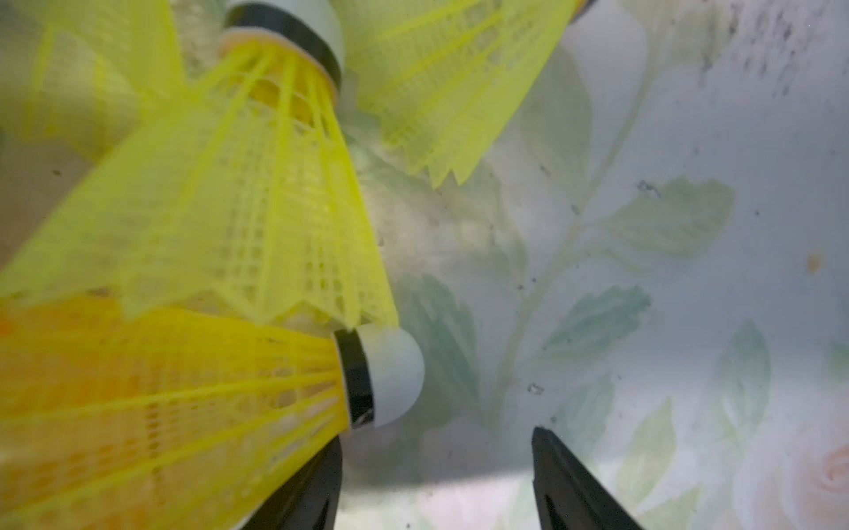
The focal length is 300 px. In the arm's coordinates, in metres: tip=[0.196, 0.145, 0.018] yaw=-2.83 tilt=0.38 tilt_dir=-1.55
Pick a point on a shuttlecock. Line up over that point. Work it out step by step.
Shuttlecock: pixel (446, 61)
Where the gripper would land: (424, 422)
Error right in the picture ≈ 0.006 m
Error up in the picture ≈ 0.112 m
Picture right, in the arm's axes = (cos(yaw), sin(yaw)) = (cos(-2.83), sin(-2.83)) = (-0.952, -0.307)
Picture up, in the arm's axes = (-sin(yaw), cos(yaw)) = (0.307, -0.952)
Move = error right × picture right + error up × picture up = 0.006 × (-0.952, -0.307) + 0.112 × (0.307, -0.952) = (0.029, -0.108) m
Target = tip + move = (0.196, 0.145) + (0.029, -0.108) = (0.225, 0.037) m
Length of the move = √(0.029² + (-0.108)²) = 0.112 m
Lined up before the move (within 0.02 m)? 0.112 ≥ 0.02, so no
